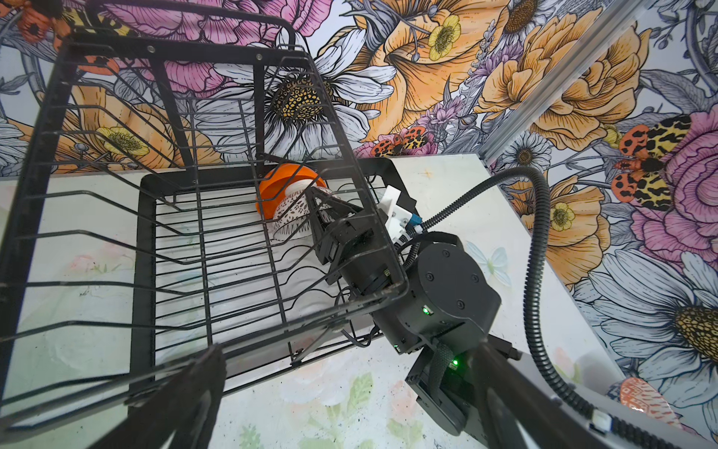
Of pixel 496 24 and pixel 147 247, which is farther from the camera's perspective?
pixel 496 24

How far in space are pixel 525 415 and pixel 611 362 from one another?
2.153 feet

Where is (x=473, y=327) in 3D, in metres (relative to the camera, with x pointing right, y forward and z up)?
(0.087, 0.178, -0.073)

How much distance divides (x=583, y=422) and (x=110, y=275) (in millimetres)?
515

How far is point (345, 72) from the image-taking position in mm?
417

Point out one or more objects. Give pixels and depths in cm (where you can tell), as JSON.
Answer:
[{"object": "white bowl", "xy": [289, 223], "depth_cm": 38.7}, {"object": "raised basket tier", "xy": [175, 58]}, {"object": "orange bowl", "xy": [285, 182], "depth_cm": 36.2}, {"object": "dish rack", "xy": [141, 272], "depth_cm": 30.2}]

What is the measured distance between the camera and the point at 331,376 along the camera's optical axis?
35.0 cm

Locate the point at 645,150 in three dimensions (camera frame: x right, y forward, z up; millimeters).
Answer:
(556, 473, 115)

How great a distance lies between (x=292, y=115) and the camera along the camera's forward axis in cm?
45.2

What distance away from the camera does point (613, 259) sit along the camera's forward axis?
0.534 metres

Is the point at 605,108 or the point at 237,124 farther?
the point at 605,108

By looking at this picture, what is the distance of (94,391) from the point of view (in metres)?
0.111

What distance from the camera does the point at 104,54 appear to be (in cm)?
22.0

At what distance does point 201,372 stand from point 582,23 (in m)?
0.755

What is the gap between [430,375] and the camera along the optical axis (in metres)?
0.214

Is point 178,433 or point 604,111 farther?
point 604,111

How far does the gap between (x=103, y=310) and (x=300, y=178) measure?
0.295 m

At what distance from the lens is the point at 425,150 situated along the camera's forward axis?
2.217ft
